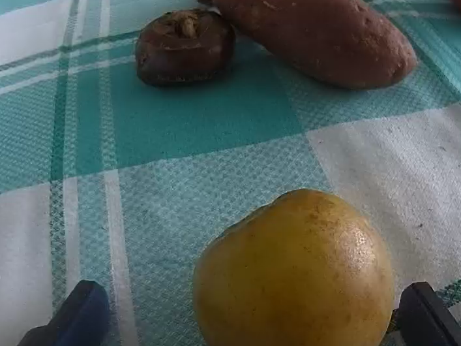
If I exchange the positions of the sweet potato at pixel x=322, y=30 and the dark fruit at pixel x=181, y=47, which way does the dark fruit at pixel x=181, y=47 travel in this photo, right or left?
right
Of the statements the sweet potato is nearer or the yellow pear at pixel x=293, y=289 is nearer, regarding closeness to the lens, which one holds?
the yellow pear is nearer
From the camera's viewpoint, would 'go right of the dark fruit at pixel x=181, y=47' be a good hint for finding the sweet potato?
yes
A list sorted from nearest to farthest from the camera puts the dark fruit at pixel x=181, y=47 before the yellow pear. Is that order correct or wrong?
wrong
